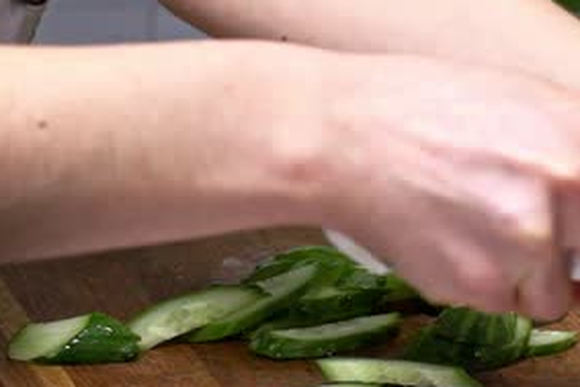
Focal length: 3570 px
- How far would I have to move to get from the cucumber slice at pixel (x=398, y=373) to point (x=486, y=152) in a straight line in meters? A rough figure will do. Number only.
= 0.3
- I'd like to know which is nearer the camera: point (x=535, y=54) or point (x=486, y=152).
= point (x=486, y=152)
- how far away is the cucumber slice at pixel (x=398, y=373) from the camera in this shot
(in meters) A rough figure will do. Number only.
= 1.4
